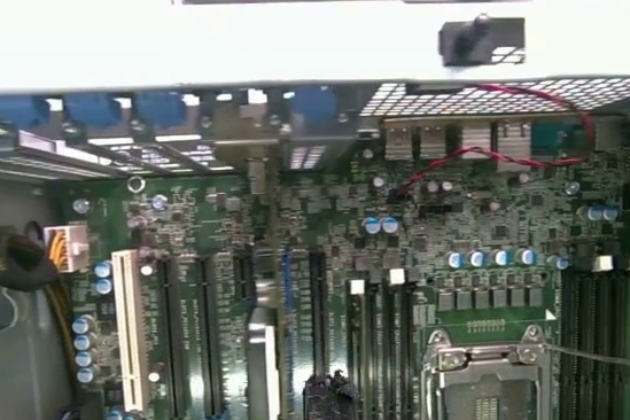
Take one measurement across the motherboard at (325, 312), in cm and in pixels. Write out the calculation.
Actual size ≈ 30.1 cm
Endpoints: (75, 331), (614, 291)
Apparent size = √((614 - 75)² + (331 - 291)²) = 540 px
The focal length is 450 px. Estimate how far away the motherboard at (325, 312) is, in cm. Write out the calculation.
Distance from the camera = focal length · actual size / apparent size = 450 · 30.1 / 540 = 25.1 cm
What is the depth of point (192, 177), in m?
0.243
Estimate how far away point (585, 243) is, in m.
0.252
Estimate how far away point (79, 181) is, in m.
0.239
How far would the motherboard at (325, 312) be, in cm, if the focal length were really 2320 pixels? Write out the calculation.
Distance from the camera = focal length · actual size / apparent size = 2320 · 30.1 / 540 = 129.3 cm
